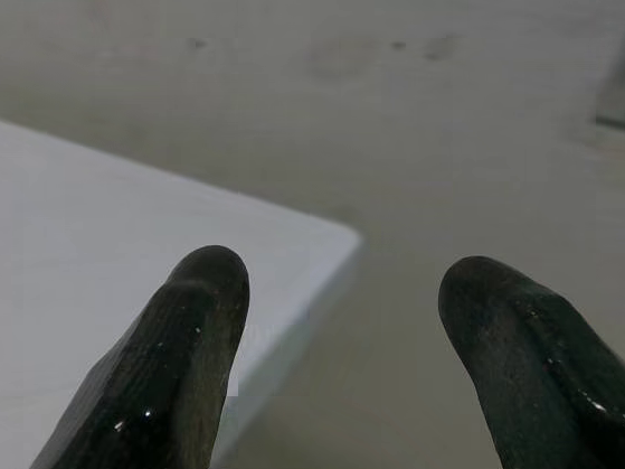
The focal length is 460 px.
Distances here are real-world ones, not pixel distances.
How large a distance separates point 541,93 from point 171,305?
16.57 inches

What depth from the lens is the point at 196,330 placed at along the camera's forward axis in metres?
0.068

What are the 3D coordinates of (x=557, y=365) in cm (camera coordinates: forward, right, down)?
(6.2, 3.4, 1.8)

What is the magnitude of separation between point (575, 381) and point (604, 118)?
40.9 centimetres

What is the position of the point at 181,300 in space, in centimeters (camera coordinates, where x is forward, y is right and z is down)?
(7.3, -2.1, 1.1)

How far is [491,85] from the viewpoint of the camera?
41.5 cm

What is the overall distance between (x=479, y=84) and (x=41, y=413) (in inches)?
16.25

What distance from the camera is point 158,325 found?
0.067 metres

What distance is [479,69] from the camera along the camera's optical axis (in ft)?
1.360

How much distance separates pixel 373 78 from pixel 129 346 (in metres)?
0.438

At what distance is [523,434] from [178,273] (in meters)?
0.065

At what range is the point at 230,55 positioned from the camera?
0.513 metres

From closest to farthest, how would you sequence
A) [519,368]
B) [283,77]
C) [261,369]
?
[519,368] < [261,369] < [283,77]

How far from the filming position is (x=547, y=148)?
1.356 feet

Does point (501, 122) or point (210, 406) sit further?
point (501, 122)

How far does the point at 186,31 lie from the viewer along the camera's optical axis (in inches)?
20.76

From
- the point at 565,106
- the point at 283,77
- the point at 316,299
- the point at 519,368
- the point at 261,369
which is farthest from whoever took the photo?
the point at 283,77

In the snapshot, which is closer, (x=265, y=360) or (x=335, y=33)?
(x=265, y=360)

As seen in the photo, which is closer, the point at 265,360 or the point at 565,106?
the point at 265,360

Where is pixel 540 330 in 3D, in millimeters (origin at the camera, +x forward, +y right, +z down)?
(67, 34, 14)

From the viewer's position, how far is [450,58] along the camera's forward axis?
0.421 m

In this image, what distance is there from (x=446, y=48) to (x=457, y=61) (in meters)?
0.015

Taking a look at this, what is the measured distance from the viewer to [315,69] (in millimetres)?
478
